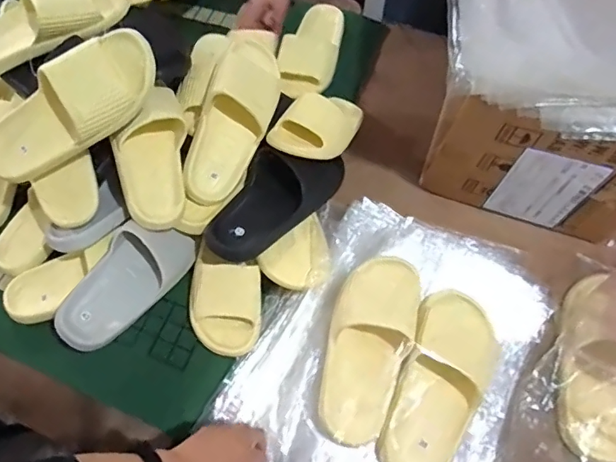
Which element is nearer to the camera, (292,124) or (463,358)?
(463,358)

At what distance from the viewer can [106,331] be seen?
2.100ft

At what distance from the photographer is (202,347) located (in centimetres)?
69.2

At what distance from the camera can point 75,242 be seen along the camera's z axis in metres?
0.658

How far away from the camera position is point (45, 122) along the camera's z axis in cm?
60.9

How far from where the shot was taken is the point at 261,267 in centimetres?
68.6

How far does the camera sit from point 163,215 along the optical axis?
679 millimetres

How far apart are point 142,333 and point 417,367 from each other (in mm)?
377

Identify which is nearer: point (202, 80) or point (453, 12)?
point (453, 12)

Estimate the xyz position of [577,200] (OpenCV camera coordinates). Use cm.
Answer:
(36.6, -4.2, 75.1)

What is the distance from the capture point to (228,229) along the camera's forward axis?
69.7cm

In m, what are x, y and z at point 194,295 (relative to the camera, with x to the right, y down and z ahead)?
(-0.165, 0.093, 0.694)

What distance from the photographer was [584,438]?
65.8cm

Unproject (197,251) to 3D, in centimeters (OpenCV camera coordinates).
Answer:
(-17.0, 3.2, 73.6)

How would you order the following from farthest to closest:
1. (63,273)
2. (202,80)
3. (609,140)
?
(202,80)
(63,273)
(609,140)

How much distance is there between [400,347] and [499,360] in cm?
13.5

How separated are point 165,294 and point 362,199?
1.087ft

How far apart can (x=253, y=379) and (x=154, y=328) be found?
163 millimetres

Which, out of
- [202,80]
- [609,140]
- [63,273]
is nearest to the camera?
[609,140]

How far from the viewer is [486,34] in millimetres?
616

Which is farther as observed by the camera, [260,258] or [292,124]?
[292,124]

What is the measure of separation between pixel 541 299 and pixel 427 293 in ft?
0.473

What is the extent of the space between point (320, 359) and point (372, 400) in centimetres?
8.3
